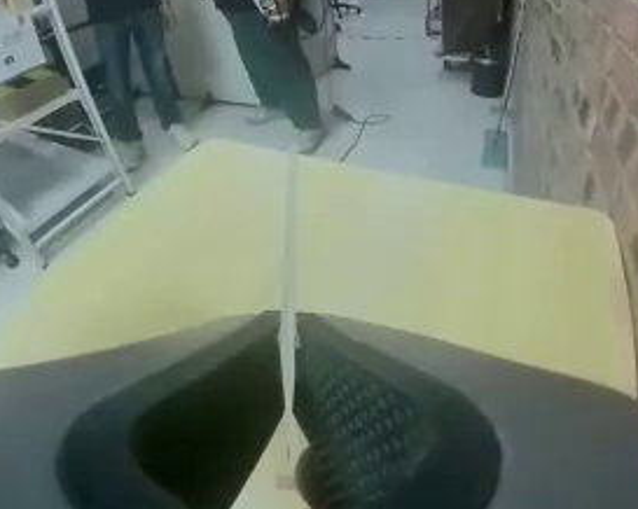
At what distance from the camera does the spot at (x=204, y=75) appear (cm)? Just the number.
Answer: 216.3
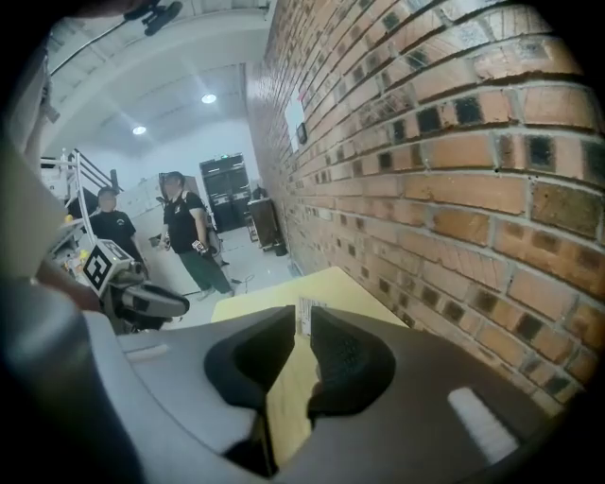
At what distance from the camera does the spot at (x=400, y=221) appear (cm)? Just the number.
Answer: 29.9
